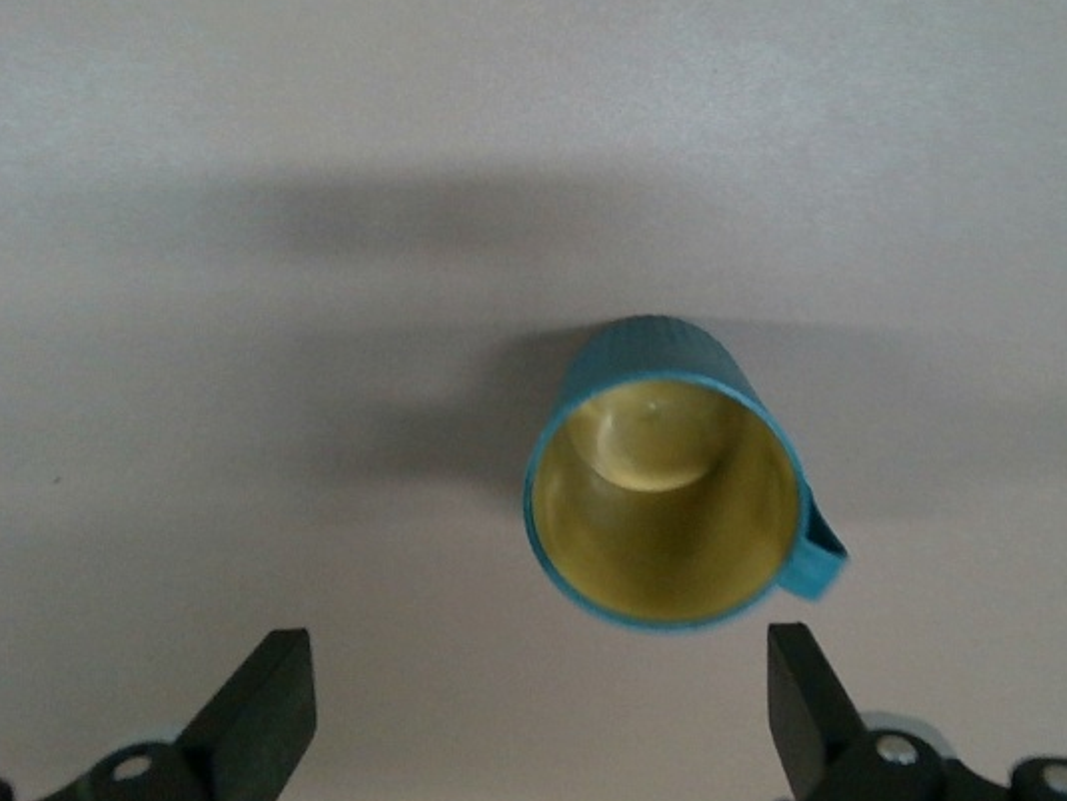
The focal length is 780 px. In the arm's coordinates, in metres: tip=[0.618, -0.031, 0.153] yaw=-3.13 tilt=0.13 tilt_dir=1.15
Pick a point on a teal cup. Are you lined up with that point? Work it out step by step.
Teal cup: at (672, 510)
Going straight down, the gripper lands at: (585, 411)
Error right in the picture: about 0.036 m
Error up in the picture: about -0.038 m
Picture right, in the arm's axes = (cos(yaw), sin(yaw)) = (cos(-3.13), sin(-3.13)) = (-1.000, -0.012)
Picture up, in the arm's axes = (-sin(yaw), cos(yaw)) = (0.012, -1.000)
Move = error right * picture right + error up * picture up = 0.036 * (-1.000, -0.012) + (-0.038) * (0.012, -1.000) = (-0.036, 0.038) m
Goal = tip + move = (0.618, -0.031) + (-0.036, 0.038) = (0.582, 0.007) m
Length of the move = sqrt((-0.036)^2 + 0.038^2) = 0.052 m
Lined up (within 0.02 m)? 0.052 >= 0.02, so no
